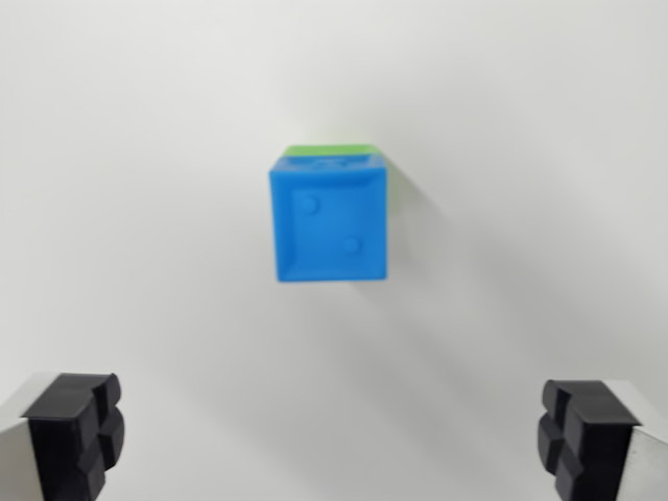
Measured in 3D, the distance from pixel [479, 346] to pixel [208, 248] is 0.202m.
Measured from the camera, pixel [103, 337] is 0.373m away.
In this image, the depth of pixel [458, 269] is roughly 0.362m.
The estimated depth of pixel [445, 110] from the camera is 0.332m.
Looking through the camera, pixel [119, 292] is about 0.364m away.
